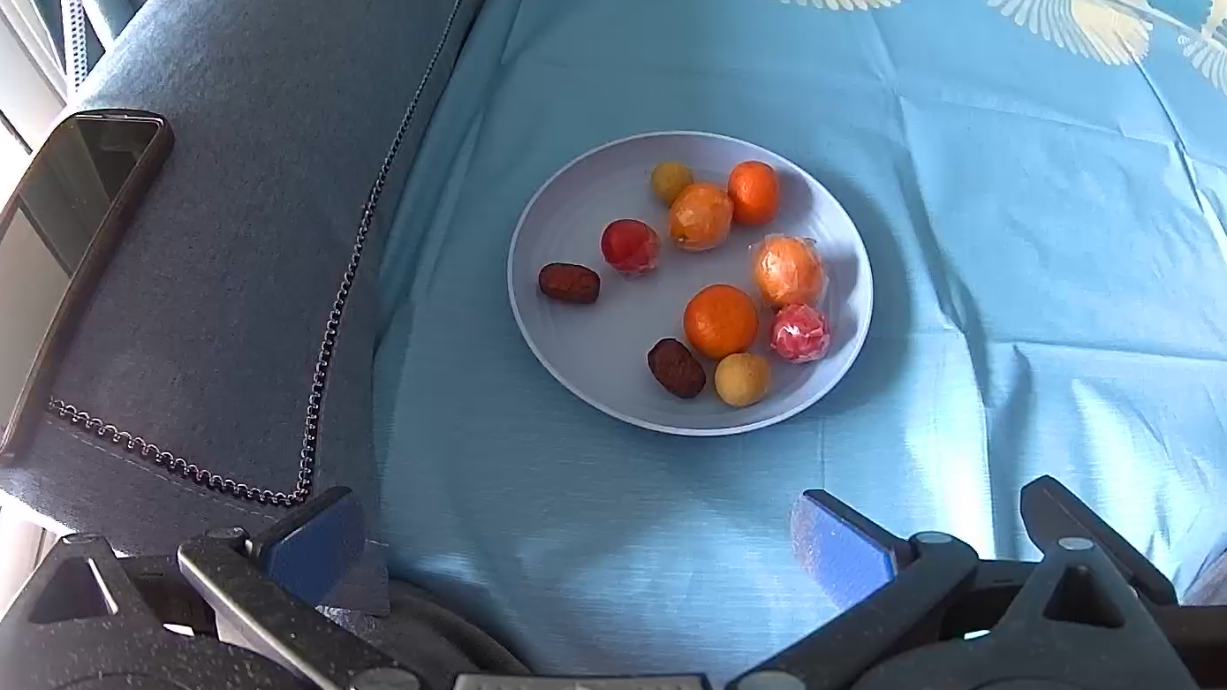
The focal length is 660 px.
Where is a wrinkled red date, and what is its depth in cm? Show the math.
Pixel: (564, 282)
Opposite edges: (538, 278), (599, 287)
Size in the image = √((599 − 538)² + (287 − 278)²) = 62 px
Physical size ≈ 3.2 cm
Distance = focal length × physical size ÷ size in the image = 660 × 3.2 ÷ 62 = 34.1 cm
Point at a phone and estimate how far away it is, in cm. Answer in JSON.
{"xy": [44, 254], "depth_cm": 19.7}
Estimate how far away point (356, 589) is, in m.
0.242
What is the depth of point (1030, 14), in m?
0.479
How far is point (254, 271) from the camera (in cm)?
25.9
